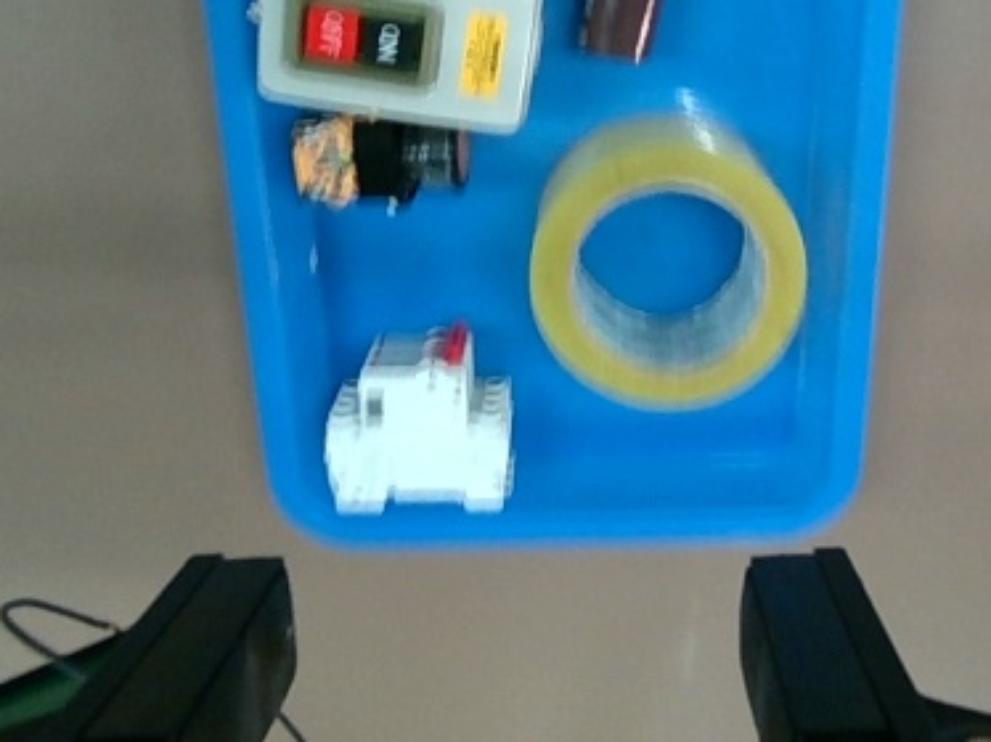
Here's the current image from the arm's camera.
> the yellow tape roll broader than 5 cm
yes
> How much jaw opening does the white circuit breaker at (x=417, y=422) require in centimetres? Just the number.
7.8
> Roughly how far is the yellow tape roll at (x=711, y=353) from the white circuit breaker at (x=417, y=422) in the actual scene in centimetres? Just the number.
12.9
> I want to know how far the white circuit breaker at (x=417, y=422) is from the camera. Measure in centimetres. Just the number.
43.9
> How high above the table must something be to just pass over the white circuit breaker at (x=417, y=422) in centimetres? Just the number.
3.7
